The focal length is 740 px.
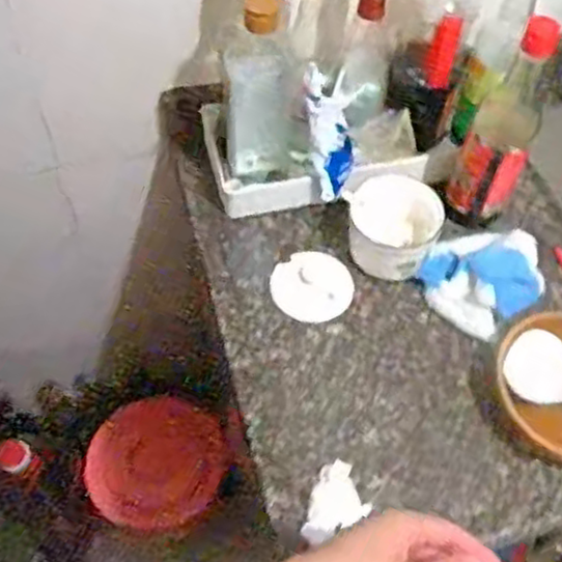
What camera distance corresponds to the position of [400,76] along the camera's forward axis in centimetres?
79.8

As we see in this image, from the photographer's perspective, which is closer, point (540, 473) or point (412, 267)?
point (540, 473)

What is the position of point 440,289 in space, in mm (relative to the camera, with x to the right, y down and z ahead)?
(164, 9, 756)

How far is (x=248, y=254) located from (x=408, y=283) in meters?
0.17

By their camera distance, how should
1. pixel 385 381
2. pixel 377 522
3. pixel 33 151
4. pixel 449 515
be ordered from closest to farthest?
pixel 377 522 → pixel 449 515 → pixel 385 381 → pixel 33 151

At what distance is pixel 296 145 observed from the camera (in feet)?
2.61

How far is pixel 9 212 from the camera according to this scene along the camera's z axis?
0.82 meters

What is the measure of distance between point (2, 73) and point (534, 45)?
51.2cm

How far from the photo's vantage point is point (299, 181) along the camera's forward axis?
0.80 m

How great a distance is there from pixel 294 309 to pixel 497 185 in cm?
24.5

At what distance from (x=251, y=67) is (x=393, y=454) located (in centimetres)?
39.3

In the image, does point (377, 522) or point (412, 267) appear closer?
point (377, 522)

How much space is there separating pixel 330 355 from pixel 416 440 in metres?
0.12

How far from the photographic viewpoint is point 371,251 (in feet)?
2.43

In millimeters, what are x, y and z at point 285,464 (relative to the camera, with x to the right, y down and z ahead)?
(5, 165, 672)

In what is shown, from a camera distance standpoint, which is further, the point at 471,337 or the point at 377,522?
the point at 471,337

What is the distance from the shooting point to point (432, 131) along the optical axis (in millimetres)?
833

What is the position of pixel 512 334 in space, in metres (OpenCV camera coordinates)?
(0.224, 0.051, 0.707)

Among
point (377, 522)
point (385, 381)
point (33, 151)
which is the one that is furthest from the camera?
point (33, 151)

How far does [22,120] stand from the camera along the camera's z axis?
791 mm

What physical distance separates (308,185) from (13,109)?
315 mm

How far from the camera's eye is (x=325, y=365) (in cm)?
72.5

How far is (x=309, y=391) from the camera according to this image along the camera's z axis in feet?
2.33
